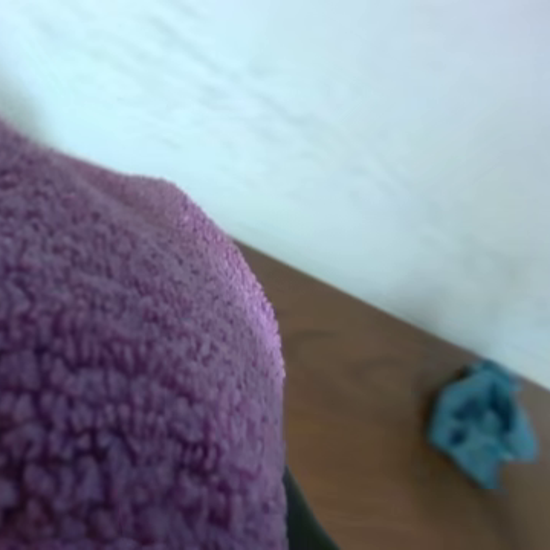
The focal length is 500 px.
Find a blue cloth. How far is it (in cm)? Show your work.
Pixel: (482, 433)
Opposite edges: (453, 384), (511, 460)
Span in the image = sqrt((511 - 453)^2 + (460 - 384)^2) = 96 px
Actual span: about 13.1 cm
Depth = focal length * actual span / span in the image = 500 * 13.1 / 96 = 68.2 cm
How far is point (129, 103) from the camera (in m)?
0.436
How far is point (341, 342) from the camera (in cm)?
60.2
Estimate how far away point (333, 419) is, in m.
0.540
